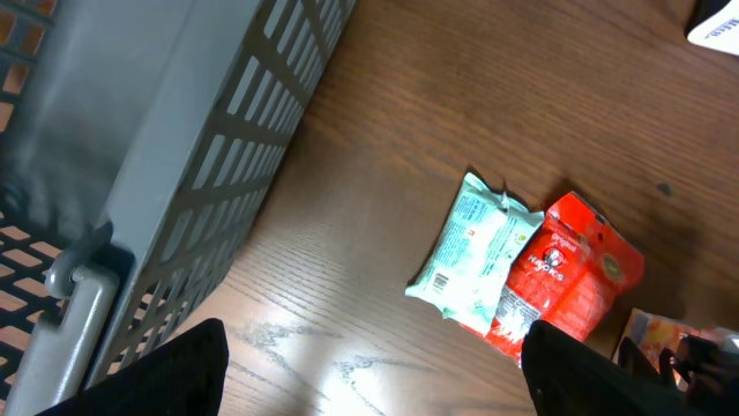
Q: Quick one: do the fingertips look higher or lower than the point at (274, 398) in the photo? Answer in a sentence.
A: The fingertips are higher in the photo.
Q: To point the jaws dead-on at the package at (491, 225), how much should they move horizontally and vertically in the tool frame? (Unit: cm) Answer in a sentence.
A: It's 10.9 cm right and 9.4 cm down.
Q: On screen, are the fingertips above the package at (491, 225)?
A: No.
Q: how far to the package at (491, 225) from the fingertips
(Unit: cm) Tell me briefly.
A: 27.3 cm, roughly.
